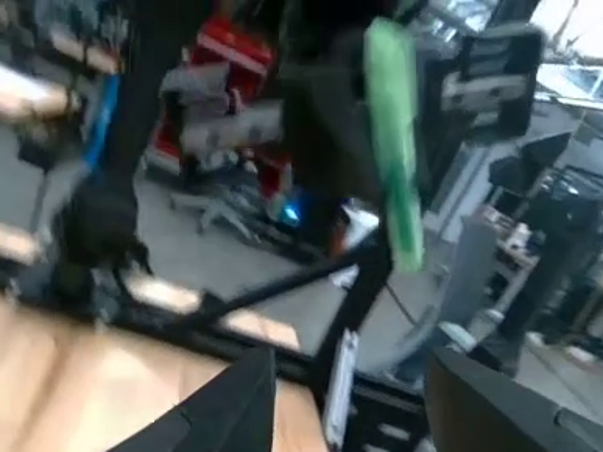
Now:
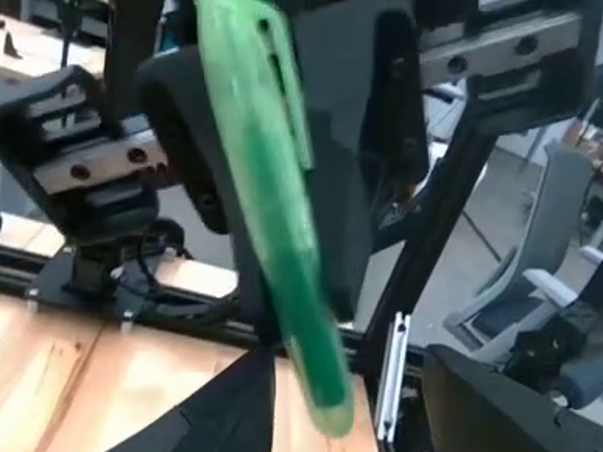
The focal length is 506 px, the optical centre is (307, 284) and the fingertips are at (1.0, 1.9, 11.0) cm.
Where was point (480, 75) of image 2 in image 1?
[468, 107]
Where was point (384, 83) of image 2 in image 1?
[427, 106]
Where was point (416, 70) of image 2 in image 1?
[439, 101]
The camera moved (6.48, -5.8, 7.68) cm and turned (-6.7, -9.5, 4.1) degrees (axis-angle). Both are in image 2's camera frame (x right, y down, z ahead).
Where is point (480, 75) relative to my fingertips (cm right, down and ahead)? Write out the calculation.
Same point in image 1: (468, 107)
Lens distortion: small
Without the rotation = (468, 107) rotated by (6.7, 9.5, -4.1) degrees = (561, 6)
Shift in x = 561 − 480 = 81 px
Pixels from centre = 561 − 307 = 254 px
Depth = (focal length × move right − pixels from centre × move ahead) ÷ shift = (506 × 6.48 − 254 × 7.68) ÷ 81 = (3278.88 − 1950.72) ÷ 81 = 1328.16 ÷ 81 = 16.4 cm
Right of the camera = (x − centre x) × depth ÷ focal length = (480 − 307) × 16.4 ÷ 506 = 5.6 cm
Down from the camera = (y − centre y) × depth ÷ focal length = (75 − 284) × 16.4 ÷ 506 = -6.8 cm
Offset = (right, down, depth) − fingertips = (5.6, -6.8, 16.4) − (1.0, 1.9, 11.0) = (4.6, -8.7, 5.4) cm
Between the fingers? no
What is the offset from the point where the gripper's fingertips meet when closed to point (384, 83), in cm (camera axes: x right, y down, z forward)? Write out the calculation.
Same point in image 1: (427, 106)
Lens distortion: small
Without the rotation = (427, 106) rotated by (6.7, 9.5, -4.1) degrees = (512, 12)
Shift in x = 512 − 384 = 128 px
Pixels from centre = 512 − 307 = 205 px
Depth = (focal length × move right − pixels from centre × move ahead) ÷ shift = (506 × 6.48 − 205 × 7.68) ÷ 128 = (3278.88 − 1574.4) ÷ 128 = 1704.48 ÷ 128 = 13.3 cm
Right of the camera = (x − centre x) × depth ÷ focal length = (384 − 307) × 13.3 ÷ 506 = 2.0 cm
Down from the camera = (y − centre y) × depth ÷ focal length = (83 − 284) × 13.3 ÷ 506 = -5.3 cm
Offset = (right, down, depth) − fingertips = (2.0, -5.3, 13.3) − (1.0, 1.9, 11.0) = (1.0, -7.2, 2.3) cm
Between the fingers? no
